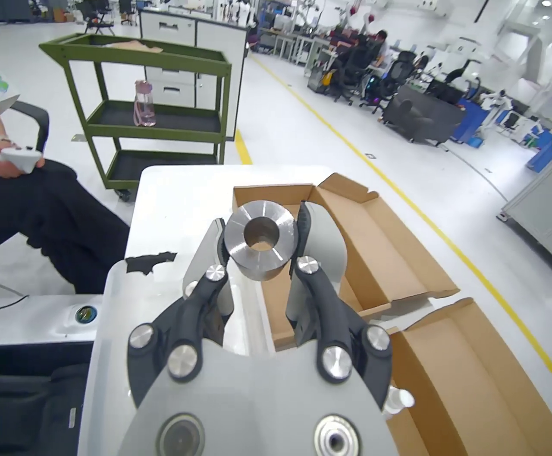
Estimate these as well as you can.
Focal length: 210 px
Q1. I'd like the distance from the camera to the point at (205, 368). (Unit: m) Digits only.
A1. 0.056

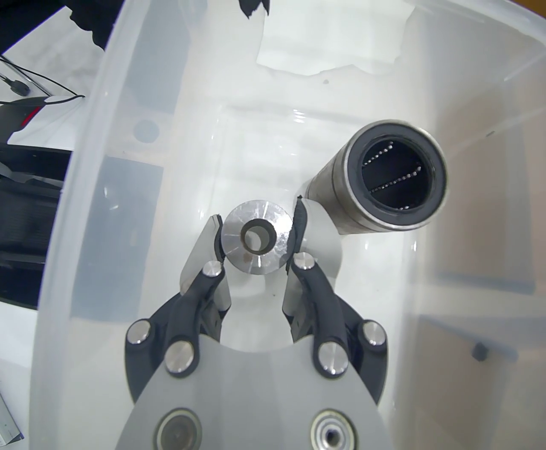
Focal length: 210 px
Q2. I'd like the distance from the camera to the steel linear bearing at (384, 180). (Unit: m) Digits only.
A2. 0.116

